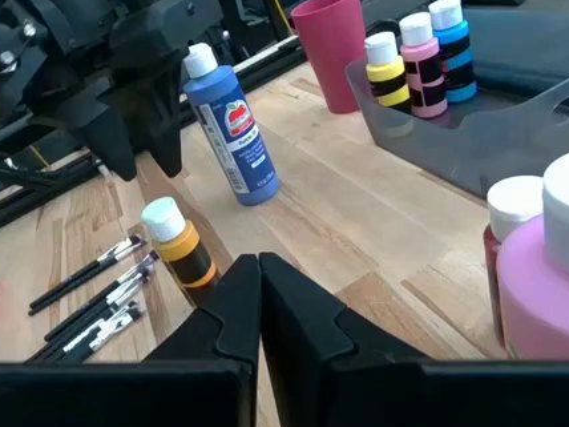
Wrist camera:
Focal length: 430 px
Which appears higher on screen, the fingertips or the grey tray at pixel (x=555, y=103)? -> The grey tray at pixel (x=555, y=103)
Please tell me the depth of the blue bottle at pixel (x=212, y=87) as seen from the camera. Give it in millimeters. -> ~384 mm
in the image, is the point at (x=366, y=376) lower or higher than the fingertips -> Lower
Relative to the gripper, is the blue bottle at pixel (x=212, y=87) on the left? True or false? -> True
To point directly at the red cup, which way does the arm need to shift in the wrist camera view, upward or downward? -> Up
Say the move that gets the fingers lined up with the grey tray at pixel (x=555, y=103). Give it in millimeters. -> Right 198 mm / up 16 mm
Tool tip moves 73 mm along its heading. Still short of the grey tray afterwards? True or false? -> True
